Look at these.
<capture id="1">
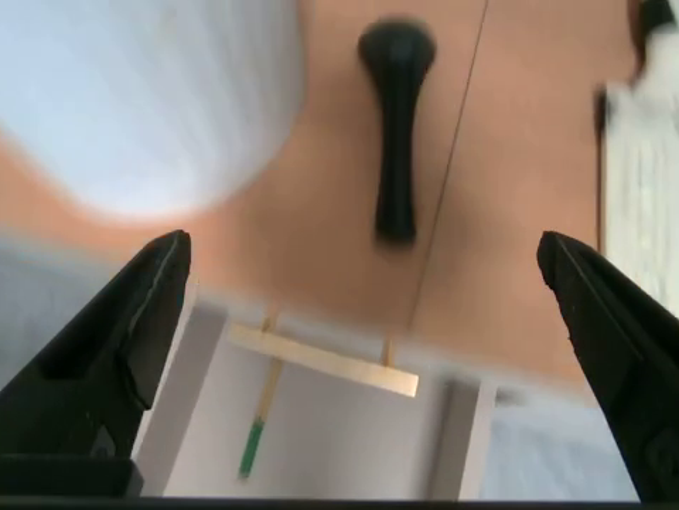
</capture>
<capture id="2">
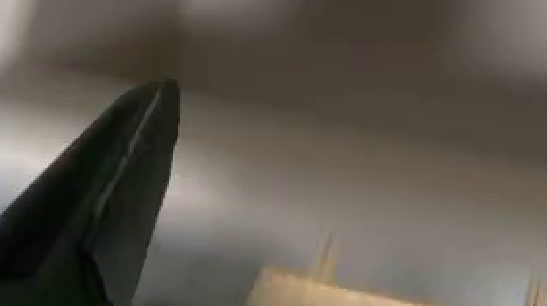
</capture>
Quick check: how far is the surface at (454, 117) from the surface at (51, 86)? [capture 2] It comes to 8.1in.
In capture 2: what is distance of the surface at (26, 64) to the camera About 11.4in.
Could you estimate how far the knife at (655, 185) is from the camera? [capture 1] About 8.6in from the camera.
